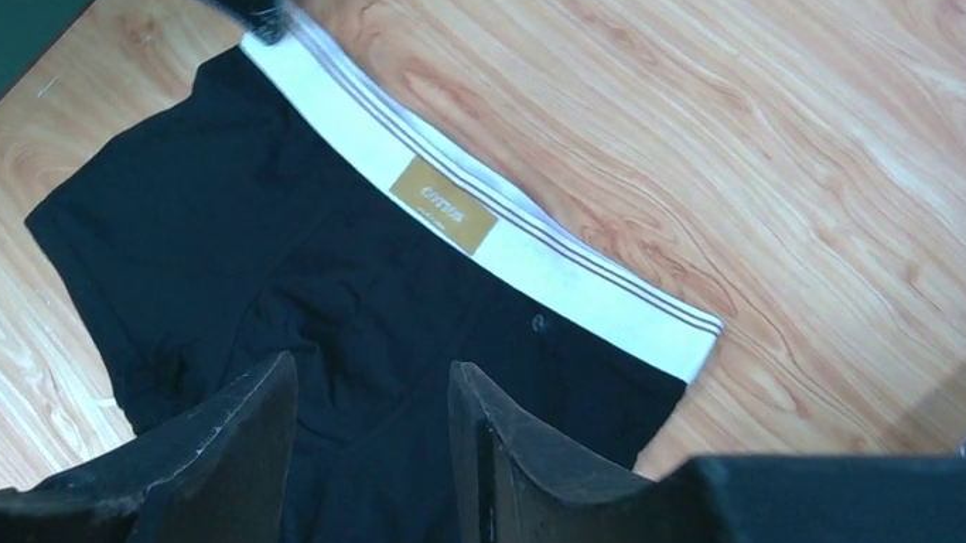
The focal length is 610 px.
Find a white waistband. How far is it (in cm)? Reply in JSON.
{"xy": [372, 130], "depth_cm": 32.3}
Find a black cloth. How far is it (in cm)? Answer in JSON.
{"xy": [235, 255], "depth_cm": 33.8}
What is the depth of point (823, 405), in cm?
28.2
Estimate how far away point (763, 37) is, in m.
0.293
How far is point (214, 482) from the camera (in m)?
0.083
